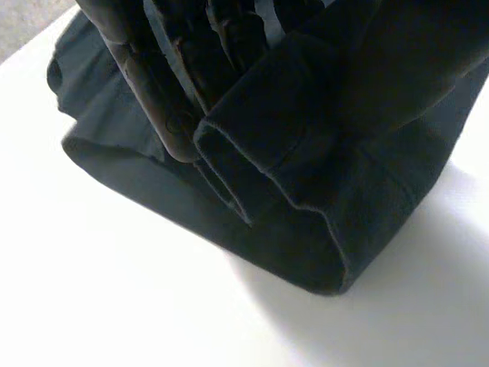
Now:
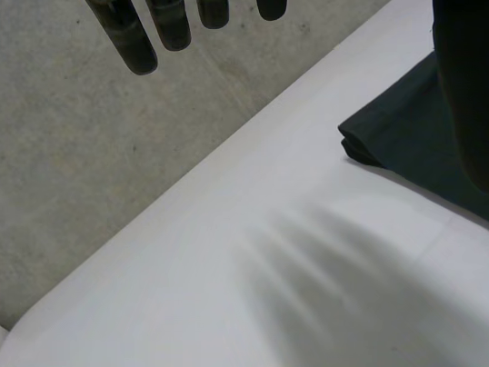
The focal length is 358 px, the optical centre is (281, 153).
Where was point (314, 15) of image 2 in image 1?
out of view
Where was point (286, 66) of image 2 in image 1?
out of view
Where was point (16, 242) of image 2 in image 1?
out of view
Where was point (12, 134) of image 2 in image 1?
out of view
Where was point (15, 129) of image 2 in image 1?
out of view
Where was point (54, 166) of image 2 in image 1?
out of view
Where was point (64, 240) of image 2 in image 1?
out of view
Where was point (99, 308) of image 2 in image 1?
out of view
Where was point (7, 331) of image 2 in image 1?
out of view
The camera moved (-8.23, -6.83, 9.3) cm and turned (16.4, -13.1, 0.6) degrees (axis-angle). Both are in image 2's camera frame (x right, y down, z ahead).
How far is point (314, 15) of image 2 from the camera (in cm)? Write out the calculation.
Same point in image 1: out of view, so can't triangulate
Depth by eye ≈ 75.8 cm
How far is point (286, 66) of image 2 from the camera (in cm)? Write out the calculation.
Same point in image 1: out of view, so can't triangulate
Depth by eye ≈ 75.0 cm
